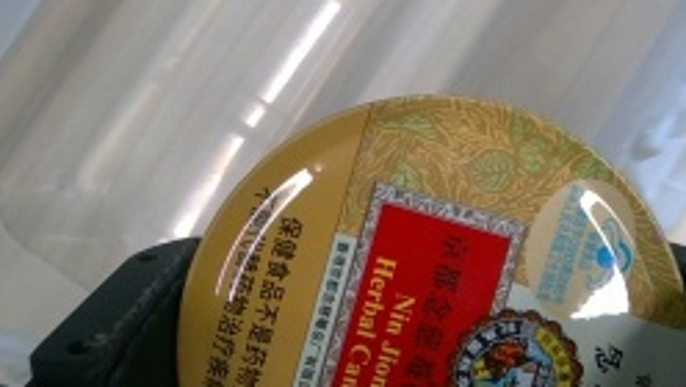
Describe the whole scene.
A round, shiny gold tin with Chinese text, a red panel and a leafy pattern is seen close up, partly cut off by the bottom of the photo. Dark gripper parts show at its sides. Behind it is a blurry, pale grey surface with bright streaks of reflected light.
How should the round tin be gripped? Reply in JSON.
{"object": "round tin", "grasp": "opposite sides of the rim", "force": "gentle but firm", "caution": "the smooth surface may slip, and the lid may come off"}
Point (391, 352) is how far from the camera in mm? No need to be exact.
77 millimetres
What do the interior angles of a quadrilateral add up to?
They add up to 360 degrees.
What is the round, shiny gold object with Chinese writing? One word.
Tin
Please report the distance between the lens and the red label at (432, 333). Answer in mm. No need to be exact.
76 millimetres
